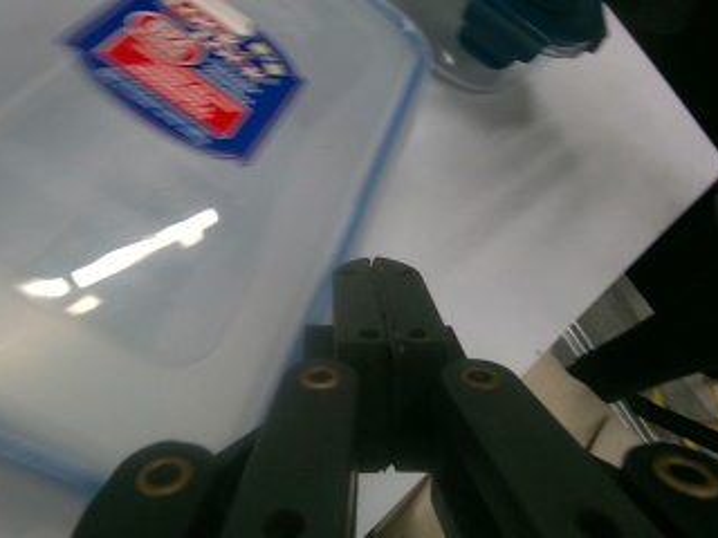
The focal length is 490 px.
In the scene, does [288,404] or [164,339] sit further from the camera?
[164,339]

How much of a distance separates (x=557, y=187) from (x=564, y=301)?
0.088 metres

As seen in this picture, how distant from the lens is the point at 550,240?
31.0cm

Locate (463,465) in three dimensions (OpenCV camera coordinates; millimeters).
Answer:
(13, 25, 63)

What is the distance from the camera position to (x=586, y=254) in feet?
1.068

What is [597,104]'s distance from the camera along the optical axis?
42.3cm

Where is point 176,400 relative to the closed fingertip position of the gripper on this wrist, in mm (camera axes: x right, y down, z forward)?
(-63, 37, 46)

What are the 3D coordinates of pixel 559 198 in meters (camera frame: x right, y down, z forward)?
(0.133, -0.047, 0.334)

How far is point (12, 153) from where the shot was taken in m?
0.157

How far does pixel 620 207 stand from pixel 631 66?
21.2cm

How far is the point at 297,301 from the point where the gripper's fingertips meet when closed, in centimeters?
8.9

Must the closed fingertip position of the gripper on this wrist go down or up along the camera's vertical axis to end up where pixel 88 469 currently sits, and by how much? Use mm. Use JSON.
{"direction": "down", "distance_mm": 53}

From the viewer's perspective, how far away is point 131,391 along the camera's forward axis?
0.503 feet

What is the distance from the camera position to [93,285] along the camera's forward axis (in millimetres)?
157

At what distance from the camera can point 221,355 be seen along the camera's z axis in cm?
17.4

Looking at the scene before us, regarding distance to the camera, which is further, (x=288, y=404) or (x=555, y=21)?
(x=555, y=21)

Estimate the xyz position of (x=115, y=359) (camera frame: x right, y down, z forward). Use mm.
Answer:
(-80, 30, 154)

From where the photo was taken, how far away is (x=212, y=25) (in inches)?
5.66

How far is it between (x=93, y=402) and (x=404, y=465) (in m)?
0.113

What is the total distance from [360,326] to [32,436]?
11.5cm

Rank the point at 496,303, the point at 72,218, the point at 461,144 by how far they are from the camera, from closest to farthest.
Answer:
the point at 72,218 → the point at 496,303 → the point at 461,144

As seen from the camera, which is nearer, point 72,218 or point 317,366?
point 317,366

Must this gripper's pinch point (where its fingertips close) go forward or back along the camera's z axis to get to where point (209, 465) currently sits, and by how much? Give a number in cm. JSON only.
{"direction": "back", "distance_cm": 5.9}

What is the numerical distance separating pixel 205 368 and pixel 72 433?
0.045 metres

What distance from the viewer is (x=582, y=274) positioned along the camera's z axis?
0.315 metres

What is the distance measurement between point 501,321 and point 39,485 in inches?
8.29

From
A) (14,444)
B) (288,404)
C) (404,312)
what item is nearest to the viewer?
(288,404)
